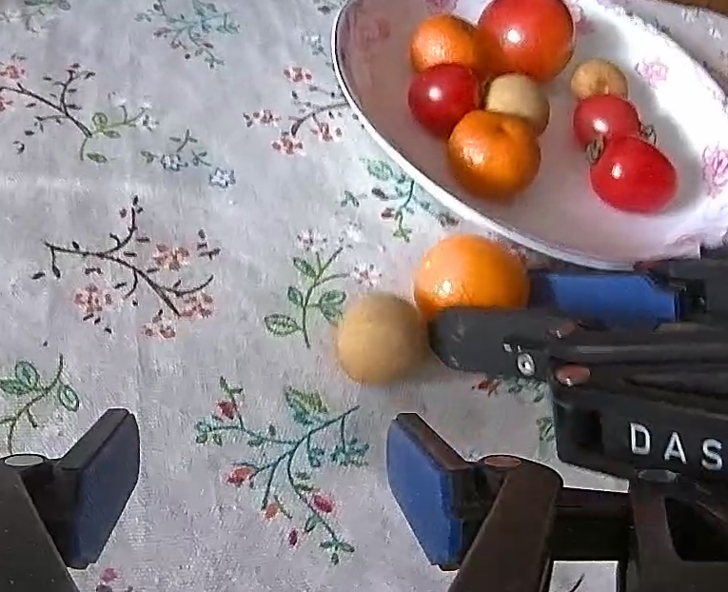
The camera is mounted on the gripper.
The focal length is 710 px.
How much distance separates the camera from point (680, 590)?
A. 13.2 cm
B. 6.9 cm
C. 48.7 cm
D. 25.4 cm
B
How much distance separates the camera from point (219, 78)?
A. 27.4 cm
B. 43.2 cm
A
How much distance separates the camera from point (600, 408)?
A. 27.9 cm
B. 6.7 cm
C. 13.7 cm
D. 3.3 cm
C
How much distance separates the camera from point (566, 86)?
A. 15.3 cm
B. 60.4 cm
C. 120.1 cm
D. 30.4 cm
D
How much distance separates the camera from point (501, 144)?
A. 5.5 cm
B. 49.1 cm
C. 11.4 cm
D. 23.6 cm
D
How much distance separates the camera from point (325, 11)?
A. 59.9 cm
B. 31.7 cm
B
